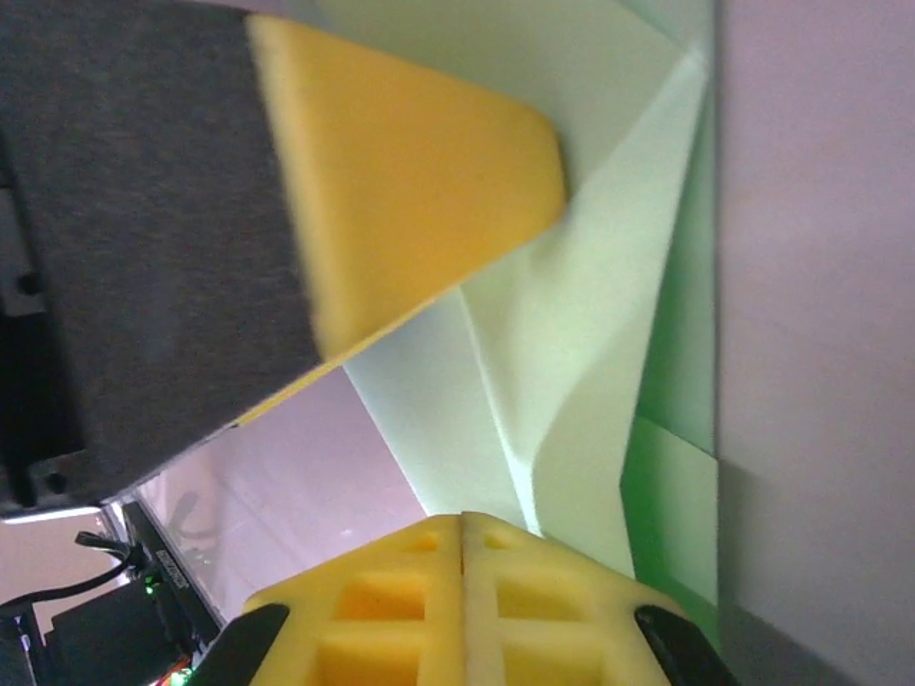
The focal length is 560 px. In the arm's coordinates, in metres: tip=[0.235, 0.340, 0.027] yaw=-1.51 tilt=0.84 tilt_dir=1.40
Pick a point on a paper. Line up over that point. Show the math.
Paper: pixel (601, 286)
Spot straight below the gripper: (517, 512)
Offset right in the image: about 0.015 m
Offset up in the image: about 0.044 m
Image right, in the arm's axes = (cos(yaw), sin(yaw)) = (cos(-1.51), sin(-1.51)) = (0.061, -0.998)
Image up, in the arm's axes = (-sin(yaw), cos(yaw)) = (0.998, 0.061)
Move = offset right * image right + offset up * image up = 0.015 * (0.061, -0.998) + 0.044 * (0.998, 0.061) = (0.045, -0.012) m
Goal = tip + move = (0.235, 0.340) + (0.045, -0.012) = (0.280, 0.328) m
Length of the move = sqrt(0.045^2 + (-0.012)^2) = 0.047 m
Lined up before moving (within 0.02 m)? 0.047 >= 0.02, so no
